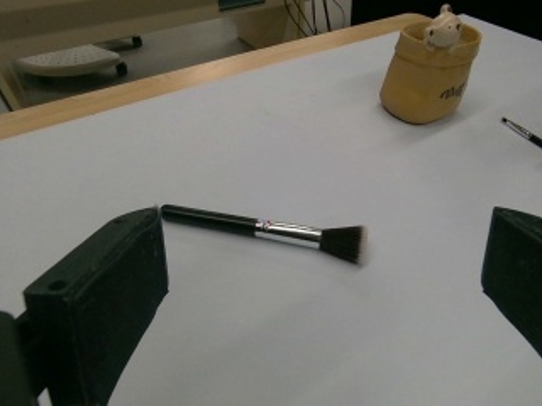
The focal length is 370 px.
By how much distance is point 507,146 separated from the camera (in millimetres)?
335

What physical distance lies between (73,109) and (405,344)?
0.424 metres

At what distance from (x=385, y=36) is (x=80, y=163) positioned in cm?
44.9

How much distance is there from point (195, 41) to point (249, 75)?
1842 millimetres

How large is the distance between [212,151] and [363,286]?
18.3 cm

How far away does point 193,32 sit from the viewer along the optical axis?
7.146 ft

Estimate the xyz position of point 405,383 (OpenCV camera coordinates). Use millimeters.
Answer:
(70, 94, 188)

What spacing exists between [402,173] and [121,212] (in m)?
0.229

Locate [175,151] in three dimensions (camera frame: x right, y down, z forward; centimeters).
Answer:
(-8.7, -4.7, 33.8)

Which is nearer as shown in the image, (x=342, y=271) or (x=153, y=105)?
(x=342, y=271)

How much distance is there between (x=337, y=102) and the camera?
398mm

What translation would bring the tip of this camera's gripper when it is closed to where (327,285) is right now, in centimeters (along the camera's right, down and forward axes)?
(2.2, 4.5, 12.0)

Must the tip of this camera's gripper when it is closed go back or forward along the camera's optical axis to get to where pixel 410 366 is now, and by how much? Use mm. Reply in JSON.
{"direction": "forward", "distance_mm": 81}

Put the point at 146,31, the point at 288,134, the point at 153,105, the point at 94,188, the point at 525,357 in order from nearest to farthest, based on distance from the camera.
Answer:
the point at 525,357, the point at 94,188, the point at 288,134, the point at 153,105, the point at 146,31

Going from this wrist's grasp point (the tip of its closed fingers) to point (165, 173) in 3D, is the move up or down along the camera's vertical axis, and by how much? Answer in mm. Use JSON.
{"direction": "up", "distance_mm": 32}

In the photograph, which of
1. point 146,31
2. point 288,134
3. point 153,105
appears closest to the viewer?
point 288,134

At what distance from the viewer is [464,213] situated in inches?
10.78

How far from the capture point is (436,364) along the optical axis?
0.194 metres

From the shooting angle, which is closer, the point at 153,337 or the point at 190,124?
the point at 153,337

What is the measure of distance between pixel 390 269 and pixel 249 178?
13.5 cm

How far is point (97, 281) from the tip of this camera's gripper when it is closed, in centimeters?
6.5

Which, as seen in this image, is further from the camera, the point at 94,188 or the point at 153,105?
the point at 153,105

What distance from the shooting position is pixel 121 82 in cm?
174.0

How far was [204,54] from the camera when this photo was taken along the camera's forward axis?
6.413 ft

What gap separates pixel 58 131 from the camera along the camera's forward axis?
365 millimetres

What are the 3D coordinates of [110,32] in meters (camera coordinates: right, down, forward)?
(-0.561, -0.598, 1.307)

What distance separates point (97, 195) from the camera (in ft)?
0.974
